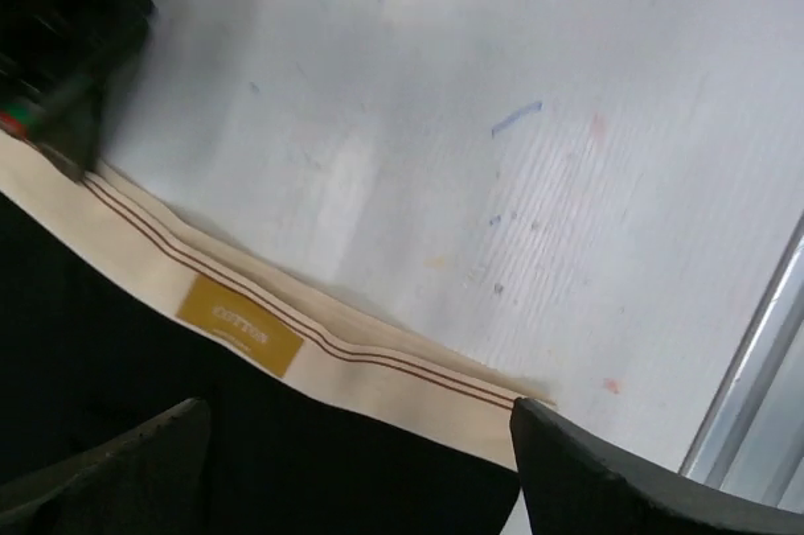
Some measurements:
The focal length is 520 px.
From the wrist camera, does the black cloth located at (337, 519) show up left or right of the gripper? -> left
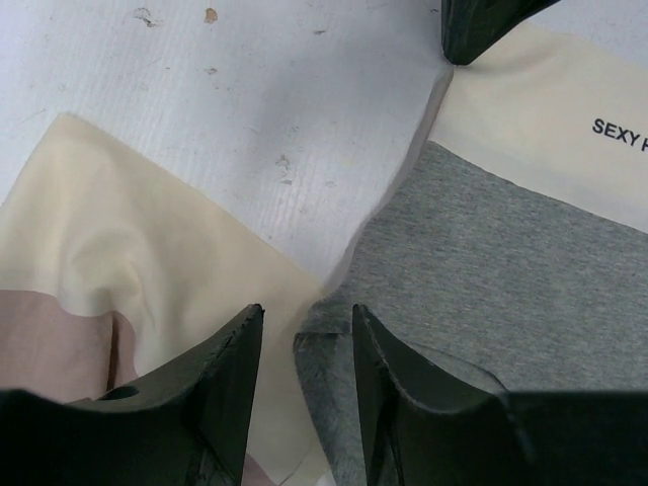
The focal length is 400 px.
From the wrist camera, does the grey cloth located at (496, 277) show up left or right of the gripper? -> right
